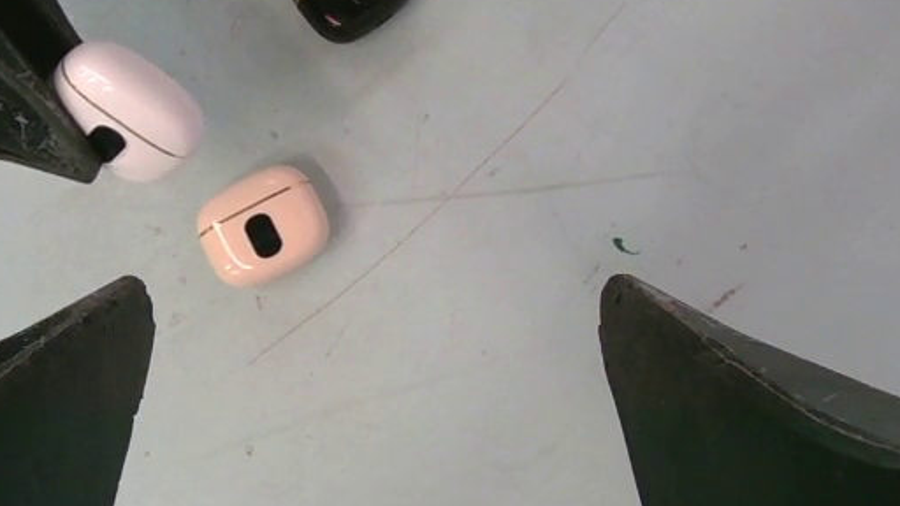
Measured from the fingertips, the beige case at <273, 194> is 17.5 centimetres away.
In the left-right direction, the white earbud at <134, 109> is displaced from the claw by 8.0 centimetres to the left.
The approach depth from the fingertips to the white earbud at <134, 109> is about 10.3 centimetres.
